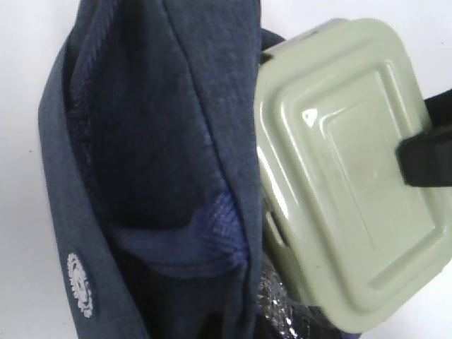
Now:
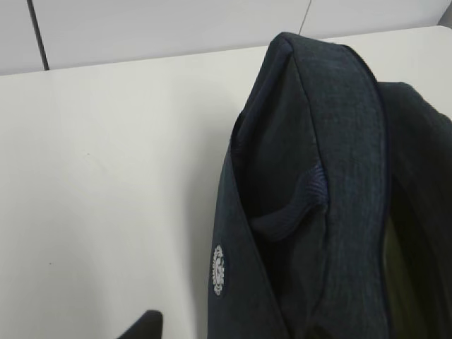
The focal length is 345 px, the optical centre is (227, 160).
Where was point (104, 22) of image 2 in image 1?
out of view
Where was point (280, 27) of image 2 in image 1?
out of view
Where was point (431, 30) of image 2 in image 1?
out of view
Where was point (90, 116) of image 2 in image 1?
out of view
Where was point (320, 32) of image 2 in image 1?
out of view
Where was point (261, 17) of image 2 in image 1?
out of view
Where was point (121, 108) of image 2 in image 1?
out of view
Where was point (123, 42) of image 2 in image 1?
out of view
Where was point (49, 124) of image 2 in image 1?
out of view
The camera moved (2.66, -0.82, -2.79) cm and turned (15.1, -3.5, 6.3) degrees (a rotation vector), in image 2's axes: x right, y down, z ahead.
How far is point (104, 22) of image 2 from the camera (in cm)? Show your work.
Match in image 1: out of view, so can't triangulate
Depth by eye ≈ 40.0 cm
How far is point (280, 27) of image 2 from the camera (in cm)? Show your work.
Match in image 1: out of view, so can't triangulate
Depth by eye ≈ 51.3 cm
